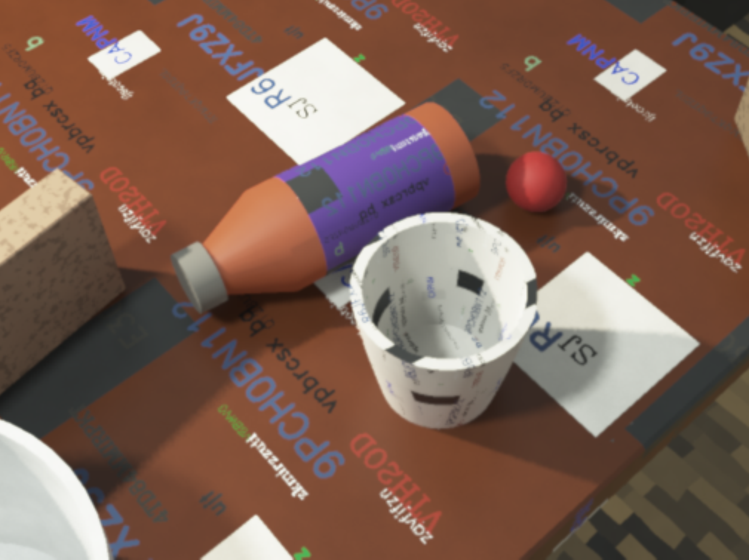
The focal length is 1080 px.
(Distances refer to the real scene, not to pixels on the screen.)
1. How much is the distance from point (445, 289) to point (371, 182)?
5.9cm
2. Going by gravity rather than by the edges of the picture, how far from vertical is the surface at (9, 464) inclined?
5°
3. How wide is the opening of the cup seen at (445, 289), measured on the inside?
6.6cm
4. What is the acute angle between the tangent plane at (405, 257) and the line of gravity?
8°
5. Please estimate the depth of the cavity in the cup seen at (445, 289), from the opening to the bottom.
6.5cm
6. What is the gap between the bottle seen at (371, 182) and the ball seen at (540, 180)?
1.7cm
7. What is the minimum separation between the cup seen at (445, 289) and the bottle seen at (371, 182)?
3.1cm
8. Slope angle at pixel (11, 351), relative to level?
90°
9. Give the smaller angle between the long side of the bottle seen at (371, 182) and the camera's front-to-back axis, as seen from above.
59°
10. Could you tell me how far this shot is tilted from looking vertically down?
34°
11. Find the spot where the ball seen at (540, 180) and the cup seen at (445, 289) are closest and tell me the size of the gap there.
6.7cm
